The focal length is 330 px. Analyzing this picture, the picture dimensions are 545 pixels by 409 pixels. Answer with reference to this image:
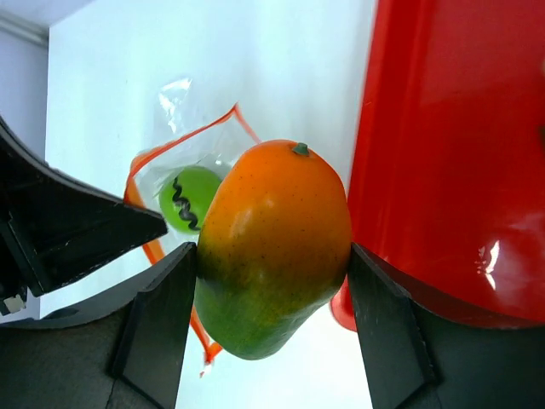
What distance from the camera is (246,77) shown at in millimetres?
435

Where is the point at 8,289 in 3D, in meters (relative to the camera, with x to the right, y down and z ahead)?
(-0.136, 0.041, 0.168)

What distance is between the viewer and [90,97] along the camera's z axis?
2.021 ft

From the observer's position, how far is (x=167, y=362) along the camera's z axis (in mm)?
104

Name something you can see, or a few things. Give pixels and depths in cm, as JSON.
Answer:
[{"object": "red tray", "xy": [460, 144], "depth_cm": 30.3}, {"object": "mango", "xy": [272, 246], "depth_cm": 11.9}]

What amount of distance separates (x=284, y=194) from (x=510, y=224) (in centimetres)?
25.4

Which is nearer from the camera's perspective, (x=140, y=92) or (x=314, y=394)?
(x=314, y=394)

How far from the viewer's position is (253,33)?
0.432m

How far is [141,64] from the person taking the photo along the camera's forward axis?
54.6cm

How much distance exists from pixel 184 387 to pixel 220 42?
48.3cm

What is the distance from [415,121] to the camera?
1.060ft

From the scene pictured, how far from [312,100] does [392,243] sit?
0.603 ft

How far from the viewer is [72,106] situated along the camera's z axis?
0.647 meters

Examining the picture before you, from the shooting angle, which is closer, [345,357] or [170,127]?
[345,357]

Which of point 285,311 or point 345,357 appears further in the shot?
point 345,357

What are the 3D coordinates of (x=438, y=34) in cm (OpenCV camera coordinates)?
(15.6, -16.7, 31.7)

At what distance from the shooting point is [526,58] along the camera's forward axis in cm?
28.1

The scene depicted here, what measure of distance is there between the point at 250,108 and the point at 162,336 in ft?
1.210
